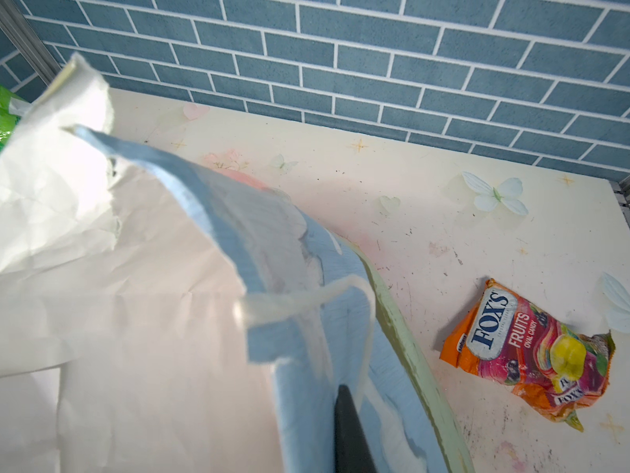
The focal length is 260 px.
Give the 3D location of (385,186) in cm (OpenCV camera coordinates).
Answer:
(12.4, -8.0, 45.8)

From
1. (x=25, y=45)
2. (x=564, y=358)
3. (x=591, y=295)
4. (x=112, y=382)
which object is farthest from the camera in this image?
(x=25, y=45)

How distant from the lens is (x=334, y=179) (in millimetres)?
465

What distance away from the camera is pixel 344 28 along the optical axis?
16.58 inches

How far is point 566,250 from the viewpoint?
1.298 feet

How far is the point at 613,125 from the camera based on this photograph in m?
0.415

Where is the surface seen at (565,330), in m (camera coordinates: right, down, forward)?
(0.286, 0.099, 0.286)

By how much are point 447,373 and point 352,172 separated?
1.053 ft

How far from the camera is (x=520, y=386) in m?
0.276

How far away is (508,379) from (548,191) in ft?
1.164

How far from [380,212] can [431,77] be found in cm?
22.6

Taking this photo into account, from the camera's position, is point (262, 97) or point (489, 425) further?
point (262, 97)

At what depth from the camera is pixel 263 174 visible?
1.545ft

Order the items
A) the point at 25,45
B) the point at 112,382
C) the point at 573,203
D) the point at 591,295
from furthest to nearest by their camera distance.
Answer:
1. the point at 25,45
2. the point at 573,203
3. the point at 591,295
4. the point at 112,382

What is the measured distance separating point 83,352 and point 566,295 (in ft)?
1.833

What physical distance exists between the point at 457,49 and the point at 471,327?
376mm

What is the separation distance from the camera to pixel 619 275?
0.375m

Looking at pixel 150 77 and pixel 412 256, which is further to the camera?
pixel 150 77

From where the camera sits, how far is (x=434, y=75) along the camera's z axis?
43.3 cm

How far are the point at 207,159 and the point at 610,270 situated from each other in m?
0.673

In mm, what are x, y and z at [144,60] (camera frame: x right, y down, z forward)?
(-341, -328, 560)

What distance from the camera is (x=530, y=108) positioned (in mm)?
429

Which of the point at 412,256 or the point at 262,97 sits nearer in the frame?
the point at 412,256
